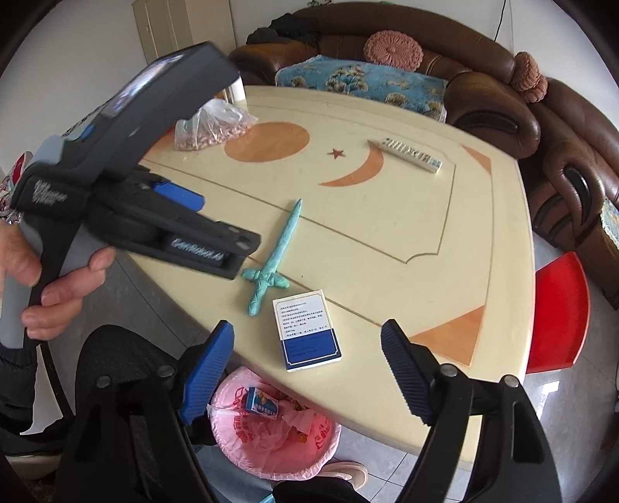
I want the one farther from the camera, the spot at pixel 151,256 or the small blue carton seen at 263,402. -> The small blue carton seen at 263,402
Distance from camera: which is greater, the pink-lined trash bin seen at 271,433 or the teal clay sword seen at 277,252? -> The pink-lined trash bin
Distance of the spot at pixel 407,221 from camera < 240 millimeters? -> No
